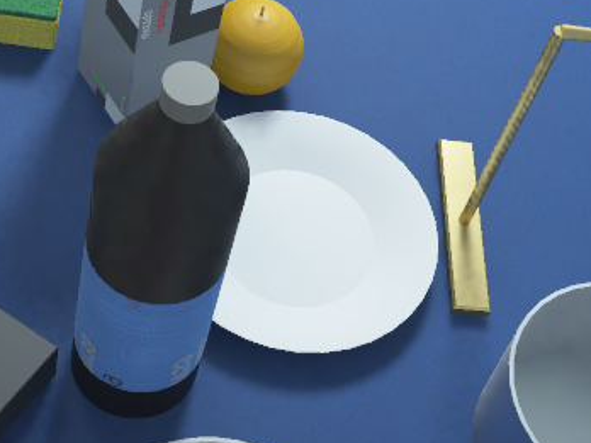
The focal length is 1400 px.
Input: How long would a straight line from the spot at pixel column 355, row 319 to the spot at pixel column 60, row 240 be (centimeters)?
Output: 22.3 cm
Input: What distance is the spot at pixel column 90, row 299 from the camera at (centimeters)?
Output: 87.3 cm
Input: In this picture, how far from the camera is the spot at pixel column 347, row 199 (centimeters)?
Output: 109.7 cm
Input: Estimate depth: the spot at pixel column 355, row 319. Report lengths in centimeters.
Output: 102.8 cm
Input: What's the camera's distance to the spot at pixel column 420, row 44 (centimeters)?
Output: 120.9 cm
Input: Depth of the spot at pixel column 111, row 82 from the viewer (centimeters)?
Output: 107.5 cm
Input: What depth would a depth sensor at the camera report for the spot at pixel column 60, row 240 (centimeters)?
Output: 103.4 cm
